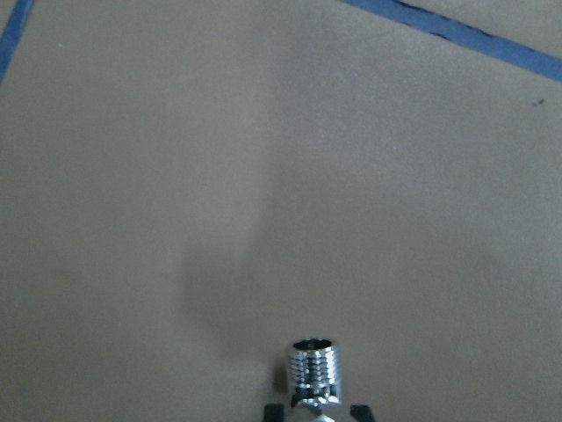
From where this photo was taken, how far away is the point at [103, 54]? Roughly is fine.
0.19 metres.
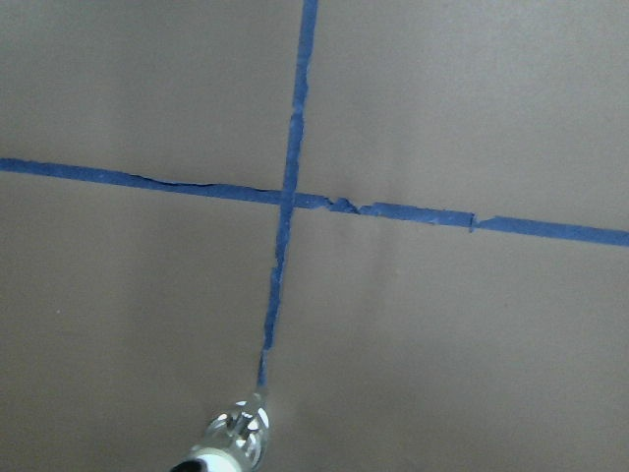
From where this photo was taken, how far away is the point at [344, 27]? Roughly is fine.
0.31 metres.
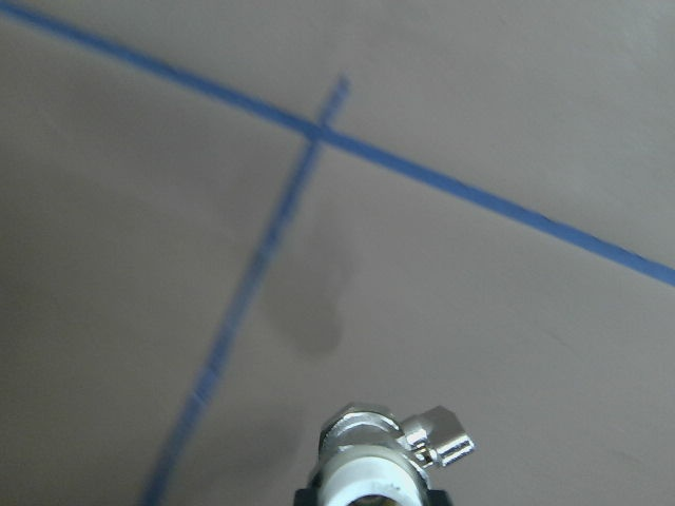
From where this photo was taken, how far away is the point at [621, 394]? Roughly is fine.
0.31 metres.
